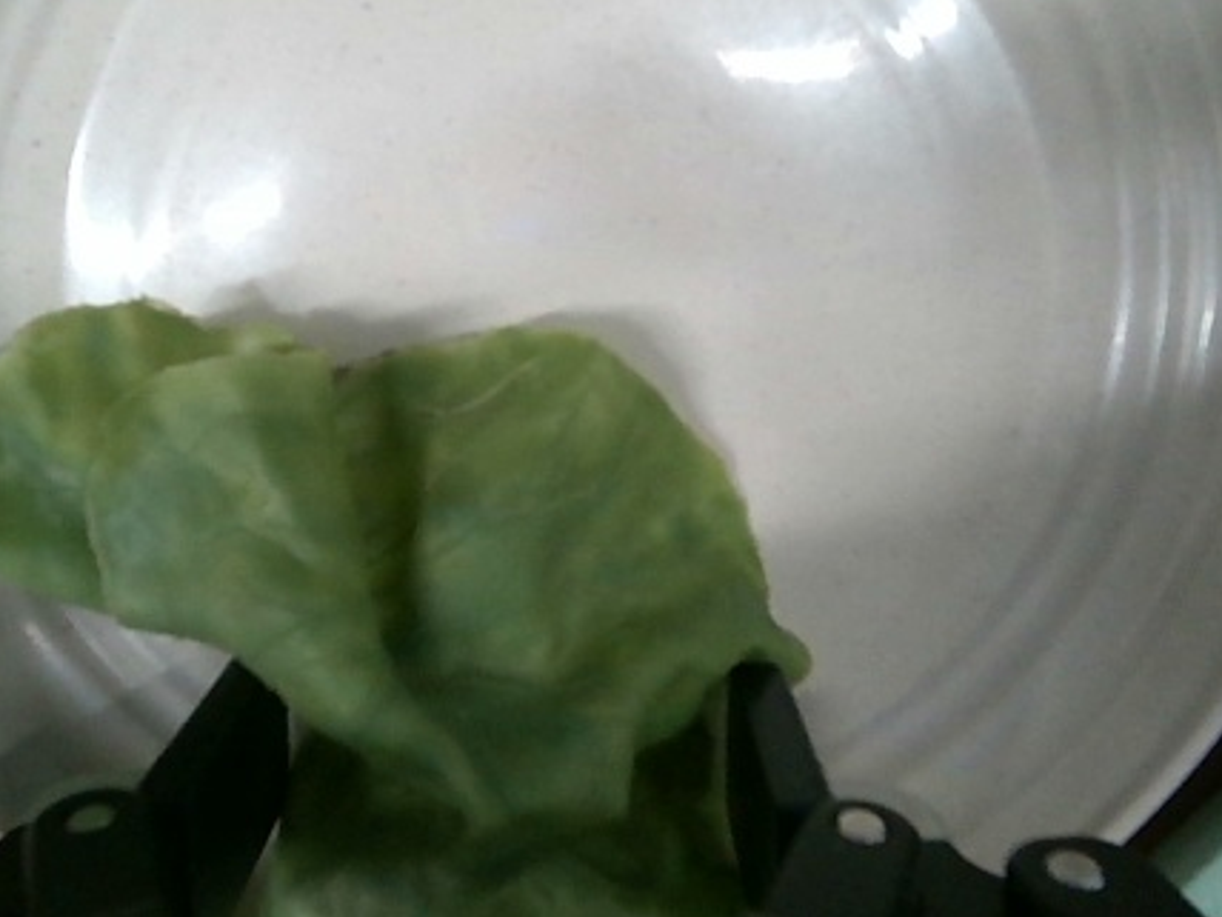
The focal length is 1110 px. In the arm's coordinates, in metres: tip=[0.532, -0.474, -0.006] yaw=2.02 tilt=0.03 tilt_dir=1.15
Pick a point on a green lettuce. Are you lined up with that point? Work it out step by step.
Green lettuce: pixel (423, 558)
Spot straight below the gripper: (504, 742)
Gap right in the picture ≈ -0.006 m
Gap up in the picture ≈ 0.041 m
Picture right, in the arm's axes = (cos(yaw), sin(yaw)) = (cos(2.02), sin(2.02)) = (-0.434, 0.901)
Picture up, in the arm's axes = (-sin(yaw), cos(yaw)) = (-0.901, -0.434)
Move = gap right * picture right + gap up * picture up = -0.006 * (-0.434, 0.901) + 0.041 * (-0.901, -0.434) = (-0.034, -0.023) m
Target = tip + move = (0.532, -0.474) + (-0.034, -0.023) = (0.498, -0.497) m
Length of the move = sqrt((-0.034)^2 + (-0.023)^2) = 0.041 m
Lined up (within 0.02 m)? 0.041 >= 0.02, so no
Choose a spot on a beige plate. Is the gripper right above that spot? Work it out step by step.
Beige plate: pixel (795, 58)
Spot straight below the gripper: (504, 742)
Gap right in the picture ≈ 0.043 m
Gap up in the picture ≈ 0.098 m
Picture right, in the arm's axes = (cos(yaw), sin(yaw)) = (cos(2.02), sin(2.02)) = (-0.434, 0.901)
Picture up, in the arm's axes = (-sin(yaw), cos(yaw)) = (-0.901, -0.434)
Move = gap right * picture right + gap up * picture up = 0.043 * (-0.434, 0.901) + 0.098 * (-0.901, -0.434) = (-0.107, -0.004) m
Target = tip + move = (0.532, -0.474) + (-0.107, -0.004) = (0.425, -0.478) m
Length of the move = sqrt((-0.107)^2 + (-0.004)^2) = 0.107 m
Lined up (within 0.02 m)? 0.107 >= 0.02, so no
